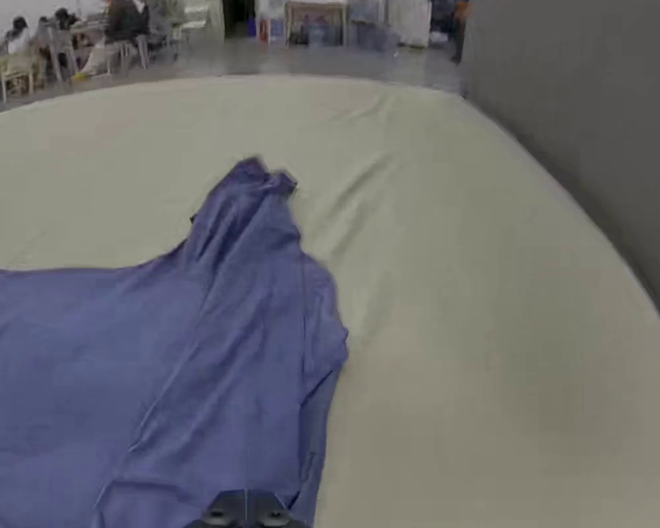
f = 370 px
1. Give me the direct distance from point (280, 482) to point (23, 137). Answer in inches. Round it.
46 inches
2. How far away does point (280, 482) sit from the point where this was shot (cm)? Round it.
23 centimetres
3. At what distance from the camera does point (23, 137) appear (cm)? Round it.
81 centimetres
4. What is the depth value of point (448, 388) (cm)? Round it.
32 centimetres
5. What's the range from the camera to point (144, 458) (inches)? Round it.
9 inches
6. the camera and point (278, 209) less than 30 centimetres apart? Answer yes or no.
no
